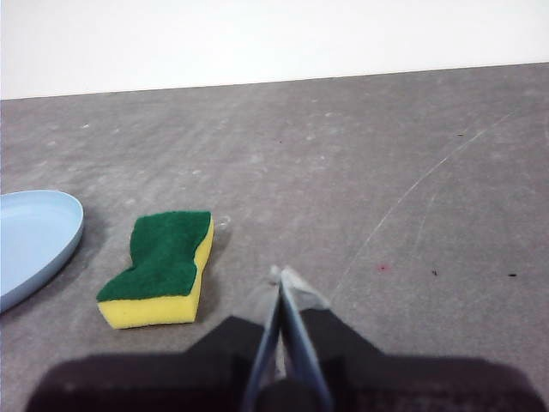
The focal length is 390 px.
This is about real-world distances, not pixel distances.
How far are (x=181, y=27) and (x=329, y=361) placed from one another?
0.816m

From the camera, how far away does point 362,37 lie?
71.2 cm

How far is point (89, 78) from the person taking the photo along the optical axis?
86.2cm

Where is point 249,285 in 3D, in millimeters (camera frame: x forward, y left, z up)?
(306, 26, -64)

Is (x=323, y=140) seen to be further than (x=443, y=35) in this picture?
No

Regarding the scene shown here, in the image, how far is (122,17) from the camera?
774mm

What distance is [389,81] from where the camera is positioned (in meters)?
0.693

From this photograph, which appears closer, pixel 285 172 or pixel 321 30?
pixel 285 172

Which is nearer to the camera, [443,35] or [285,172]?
[285,172]

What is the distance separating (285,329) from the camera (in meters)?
0.114

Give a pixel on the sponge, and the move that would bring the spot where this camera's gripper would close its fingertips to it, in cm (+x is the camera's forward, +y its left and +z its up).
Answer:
(161, 265), offset (15.3, 8.9, -1.9)

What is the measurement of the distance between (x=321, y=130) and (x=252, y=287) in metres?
0.306

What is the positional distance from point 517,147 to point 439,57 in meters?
0.338

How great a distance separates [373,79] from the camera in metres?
0.715

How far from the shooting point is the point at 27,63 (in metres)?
0.869

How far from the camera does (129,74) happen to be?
83.8 cm

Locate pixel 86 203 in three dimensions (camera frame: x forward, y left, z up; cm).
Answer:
(45.0, 22.6, 0.1)

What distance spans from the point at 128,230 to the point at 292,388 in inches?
13.54
